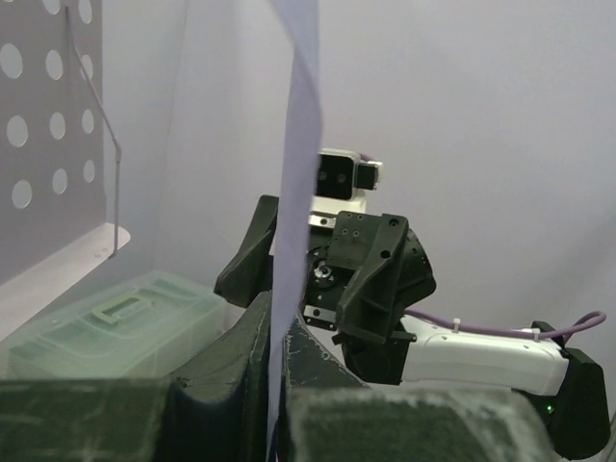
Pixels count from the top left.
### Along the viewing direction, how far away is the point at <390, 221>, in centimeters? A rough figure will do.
about 34 cm

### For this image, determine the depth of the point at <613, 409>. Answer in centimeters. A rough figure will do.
about 73 cm

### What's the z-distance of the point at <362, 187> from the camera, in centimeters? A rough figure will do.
about 37 cm

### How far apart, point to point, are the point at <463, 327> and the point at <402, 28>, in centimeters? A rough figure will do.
about 54 cm

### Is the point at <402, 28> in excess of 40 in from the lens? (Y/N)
N

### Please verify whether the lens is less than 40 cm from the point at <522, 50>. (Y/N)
N

